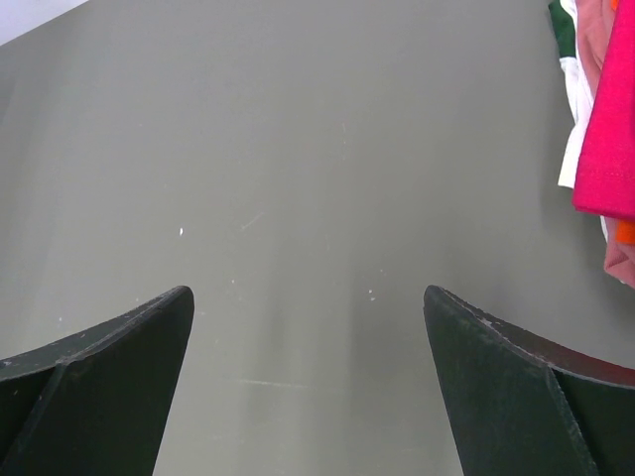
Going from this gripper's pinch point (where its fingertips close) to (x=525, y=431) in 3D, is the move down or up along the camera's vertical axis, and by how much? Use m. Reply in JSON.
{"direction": "down", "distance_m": 0.019}

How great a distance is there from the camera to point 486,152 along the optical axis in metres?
0.245

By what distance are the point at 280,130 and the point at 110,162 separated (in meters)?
0.214

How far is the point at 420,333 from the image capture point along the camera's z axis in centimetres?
22.7

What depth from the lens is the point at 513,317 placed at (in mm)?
209

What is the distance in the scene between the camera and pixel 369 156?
0.923ft

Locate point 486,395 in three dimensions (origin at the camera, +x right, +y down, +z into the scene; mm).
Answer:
(43, 39, 97)

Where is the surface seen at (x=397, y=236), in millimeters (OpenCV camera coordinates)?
(52, -3, 253)

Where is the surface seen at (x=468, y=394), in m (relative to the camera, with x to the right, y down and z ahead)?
(0.042, 0.043, 0.108)

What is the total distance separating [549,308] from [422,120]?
5.80 inches

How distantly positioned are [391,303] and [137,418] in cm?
16.7

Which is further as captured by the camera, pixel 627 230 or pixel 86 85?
pixel 86 85

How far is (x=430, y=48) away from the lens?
11.38 inches

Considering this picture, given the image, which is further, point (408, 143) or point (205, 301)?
point (205, 301)

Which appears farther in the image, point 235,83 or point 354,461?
point 235,83

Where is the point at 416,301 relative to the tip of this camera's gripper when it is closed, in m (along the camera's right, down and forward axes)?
(0.063, 0.016, 0.085)

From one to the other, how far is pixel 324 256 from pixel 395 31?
191 millimetres

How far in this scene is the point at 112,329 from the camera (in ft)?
0.319

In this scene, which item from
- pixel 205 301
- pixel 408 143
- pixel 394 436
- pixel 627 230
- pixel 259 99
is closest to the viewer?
pixel 627 230

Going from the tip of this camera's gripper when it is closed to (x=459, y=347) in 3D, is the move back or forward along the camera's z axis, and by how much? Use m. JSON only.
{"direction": "back", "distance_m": 0.034}

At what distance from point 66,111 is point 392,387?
1.721 feet

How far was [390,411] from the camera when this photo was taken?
0.220 meters

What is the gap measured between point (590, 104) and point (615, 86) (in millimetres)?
61

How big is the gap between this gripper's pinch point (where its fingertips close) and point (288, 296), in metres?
0.126

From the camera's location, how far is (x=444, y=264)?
0.234 meters

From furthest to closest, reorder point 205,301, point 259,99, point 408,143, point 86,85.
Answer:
point 86,85 → point 259,99 → point 205,301 → point 408,143

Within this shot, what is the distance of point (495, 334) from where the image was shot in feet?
0.316
